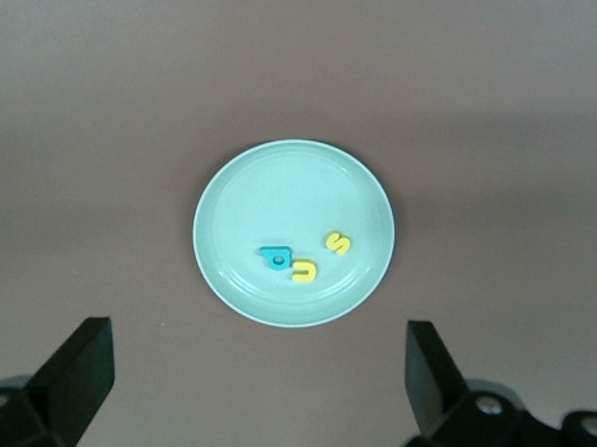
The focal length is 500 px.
[INFO] gripper advance to level with the green plate at pixel 257,201 (m): 0.339
[INFO] the green plate at pixel 257,201 side relative to gripper (left/right): left
